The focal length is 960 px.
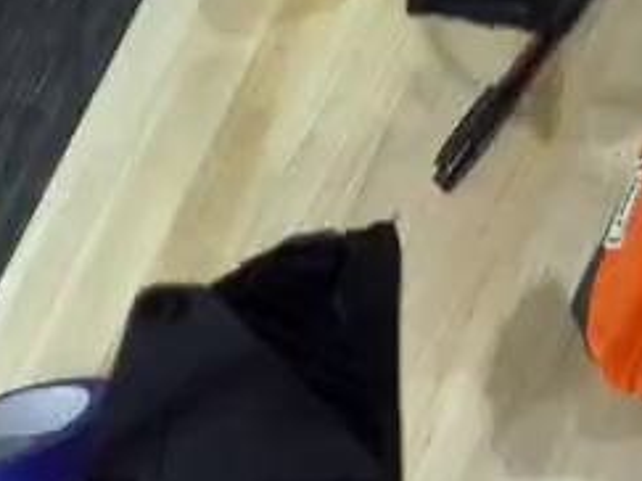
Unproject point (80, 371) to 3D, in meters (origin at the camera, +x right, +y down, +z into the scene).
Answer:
(-0.124, 0.067, 0.519)

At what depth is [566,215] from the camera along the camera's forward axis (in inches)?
16.70

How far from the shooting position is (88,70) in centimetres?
171.9

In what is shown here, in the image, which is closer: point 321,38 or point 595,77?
point 595,77

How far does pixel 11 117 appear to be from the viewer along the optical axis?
177.6cm

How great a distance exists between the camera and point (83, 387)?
48.9cm

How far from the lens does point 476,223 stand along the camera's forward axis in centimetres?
44.2

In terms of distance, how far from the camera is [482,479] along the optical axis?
41.8cm

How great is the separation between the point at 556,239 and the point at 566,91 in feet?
0.23

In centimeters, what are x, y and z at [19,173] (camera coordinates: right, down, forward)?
(-52.6, -12.1, 173.9)

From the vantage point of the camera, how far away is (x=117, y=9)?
1.72 meters

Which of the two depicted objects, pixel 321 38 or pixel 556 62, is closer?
pixel 556 62

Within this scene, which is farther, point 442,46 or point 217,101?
point 217,101

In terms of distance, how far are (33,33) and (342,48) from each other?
143.6 cm

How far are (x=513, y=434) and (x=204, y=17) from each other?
0.28 meters

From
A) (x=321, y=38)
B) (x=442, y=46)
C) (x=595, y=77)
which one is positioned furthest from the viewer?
(x=321, y=38)

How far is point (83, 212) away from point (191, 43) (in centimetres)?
11.0

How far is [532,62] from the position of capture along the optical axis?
440mm

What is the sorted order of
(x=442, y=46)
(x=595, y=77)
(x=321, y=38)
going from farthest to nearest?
(x=321, y=38) > (x=442, y=46) > (x=595, y=77)

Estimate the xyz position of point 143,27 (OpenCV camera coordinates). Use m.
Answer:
(-0.100, -0.121, 0.550)

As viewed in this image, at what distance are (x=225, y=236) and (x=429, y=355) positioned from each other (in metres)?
0.13

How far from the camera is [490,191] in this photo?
17.41 inches

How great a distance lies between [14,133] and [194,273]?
4.480 feet
